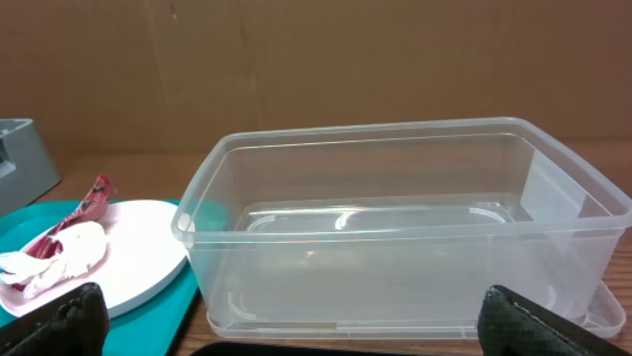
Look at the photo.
<question>How far from the camera would you say the plate @ (138, 253) is, in mm? Answer in JSON.</question>
<answer>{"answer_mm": 411}</answer>
<question>Tell me whether the spot at (5, 12) is closer to the camera than the spot at (10, 242). Answer in JSON.</question>
<answer>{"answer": false}</answer>
<question>How far away from the viewer does the spot at (328, 286) sit, in mm? Answer in JSON.</question>
<answer>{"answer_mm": 290}</answer>
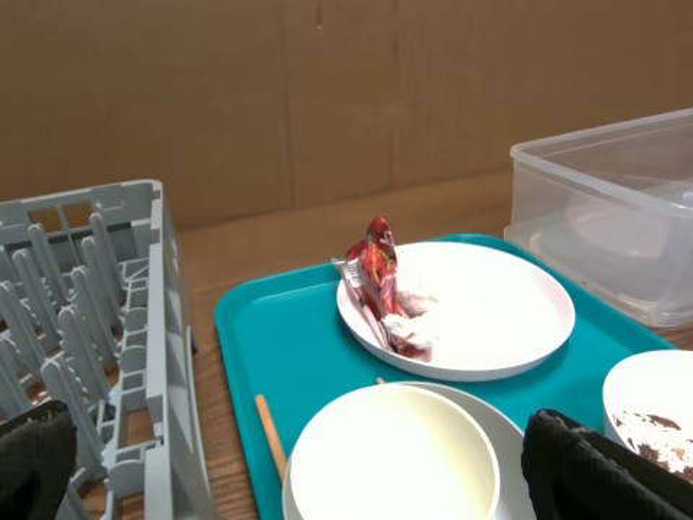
<question>How far from the camera would you say the cup @ (394, 455) is, in mm? Answer in JSON.</question>
<answer>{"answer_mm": 189}</answer>
<question>Tell me whether the spot at (669, 175) is closer to the camera than the spot at (485, 410). Answer in JSON.</question>
<answer>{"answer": false}</answer>
<question>How far away from the viewer does the rack wall @ (150, 332) sit, in mm? Answer in JSON.</question>
<answer>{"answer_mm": 237}</answer>
